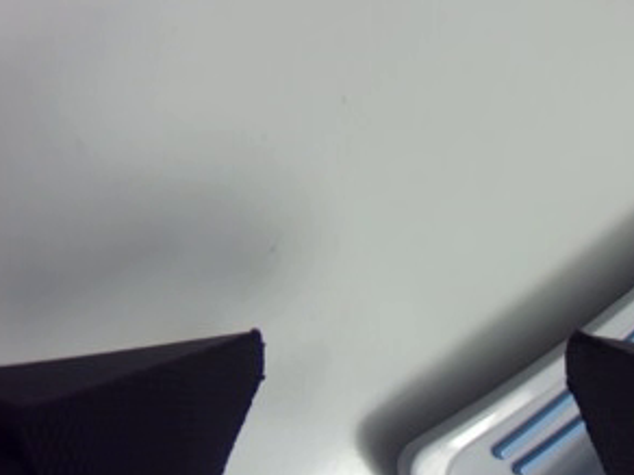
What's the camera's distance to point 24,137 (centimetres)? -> 19.2cm
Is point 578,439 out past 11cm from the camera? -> yes
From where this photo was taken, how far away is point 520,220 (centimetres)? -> 24.4cm
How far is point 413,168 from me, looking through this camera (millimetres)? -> 235mm
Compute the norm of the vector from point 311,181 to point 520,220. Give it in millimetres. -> 112mm
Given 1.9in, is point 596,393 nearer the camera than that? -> no
